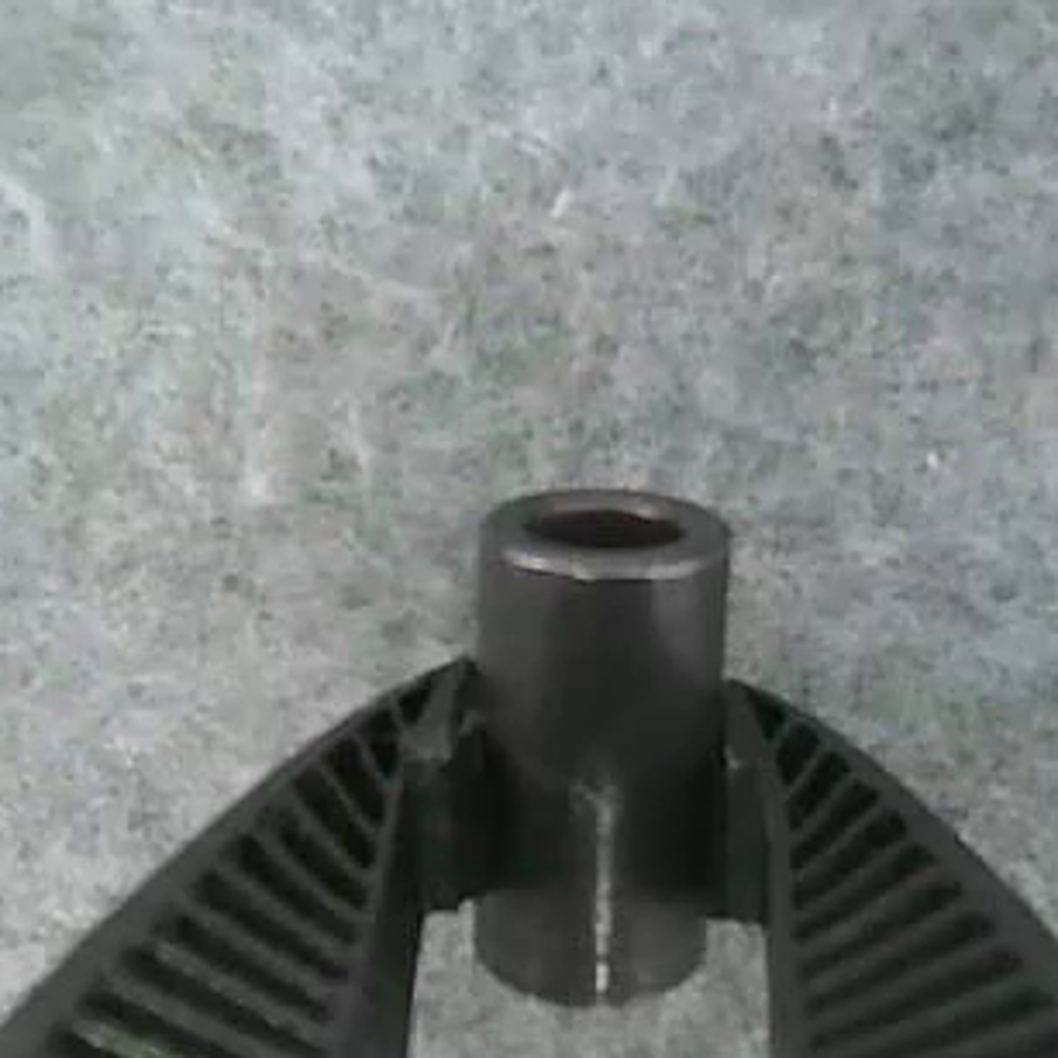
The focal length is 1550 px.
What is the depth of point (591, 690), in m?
0.115
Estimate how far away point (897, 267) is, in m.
0.142
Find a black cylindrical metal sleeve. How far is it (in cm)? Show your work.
Location: (601, 587)
Opposite edges: (585, 1004), (606, 491)
Apparent span = √((606 - 585)² + (1004 - 491)²) = 513 px
Real span ≈ 4.0 cm
Depth = focal length · real span / apparent span = 1550 · 4.0 / 513 = 12.1 cm
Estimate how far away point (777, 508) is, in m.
0.141
